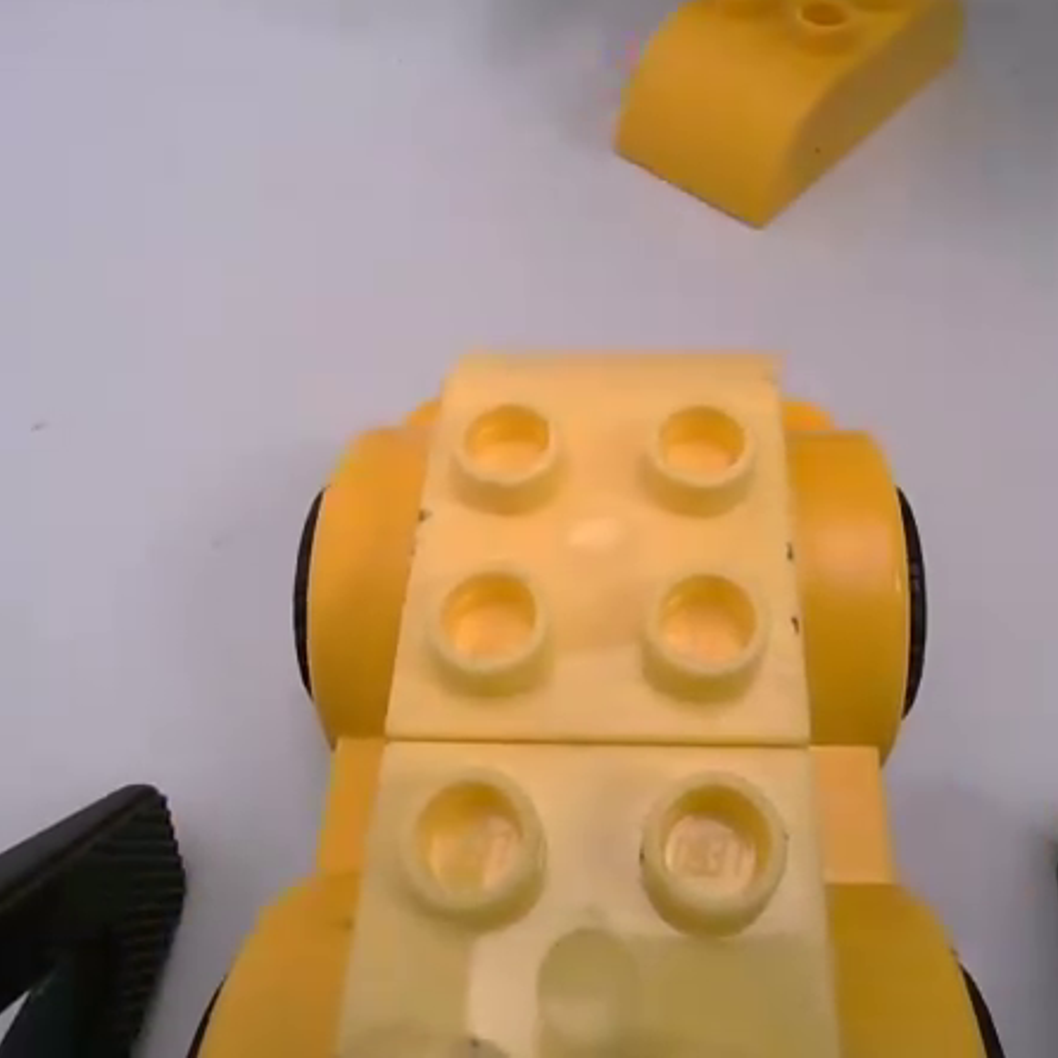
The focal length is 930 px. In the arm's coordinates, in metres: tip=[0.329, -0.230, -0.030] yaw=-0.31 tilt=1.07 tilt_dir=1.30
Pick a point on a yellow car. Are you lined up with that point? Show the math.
Yellow car: pixel (597, 633)
Spot straight below the gripper: (626, 833)
Gap right in the picture ≈ 0.000 m
Gap up in the picture ≈ 0.006 m
Picture right, in the arm's axes = (cos(yaw), sin(yaw)) = (cos(-0.31), sin(-0.31)) = (0.952, -0.305)
Picture up, in the arm's axes = (-sin(yaw), cos(yaw)) = (0.305, 0.952)
Move = gap right × picture right + gap up × picture up = 0.000 × (0.952, -0.305) + 0.006 × (0.305, 0.952) = (0.002, 0.006) m
Target = tip + move = (0.329, -0.230) + (0.002, 0.006) = (0.331, -0.224) m
Length of the move = √(0.002² + 0.006²) = 0.006 m
Lined up (within 0.02 m)? 0.006 < 0.02, so yes
